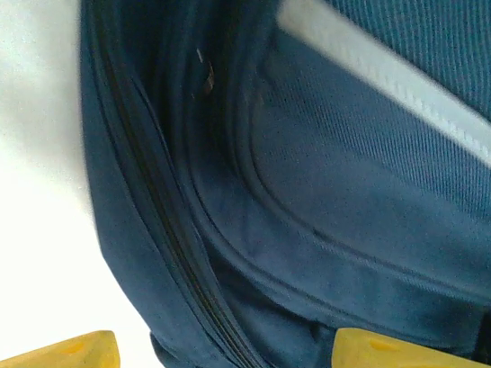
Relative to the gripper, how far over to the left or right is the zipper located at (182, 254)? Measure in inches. Left by 0.6 inches.
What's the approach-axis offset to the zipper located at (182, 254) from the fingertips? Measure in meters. Around 0.037 meters.
